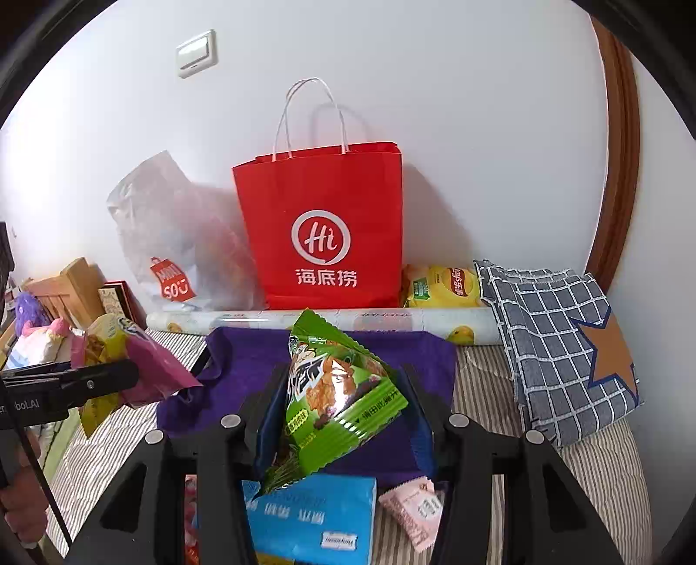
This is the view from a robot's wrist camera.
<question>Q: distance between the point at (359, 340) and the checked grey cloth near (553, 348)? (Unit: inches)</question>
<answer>11.5</answer>
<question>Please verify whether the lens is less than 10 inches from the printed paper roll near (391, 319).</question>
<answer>no</answer>
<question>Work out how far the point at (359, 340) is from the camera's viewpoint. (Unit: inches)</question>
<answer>14.9</answer>
